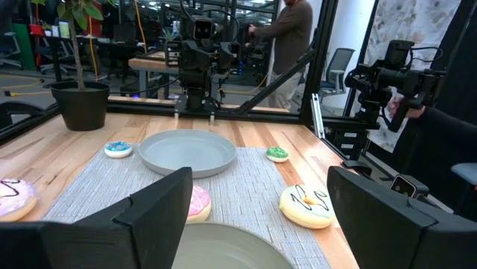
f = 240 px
Moving leftward in the image from the white-lilac donut at (305, 202), is the gripper heading away from or toward the pink donut at (199, 208)?
Toward
Of the white-lilac donut at (305, 202) or the pink donut at (199, 208), which would a left-moving sweep hit last?
The pink donut
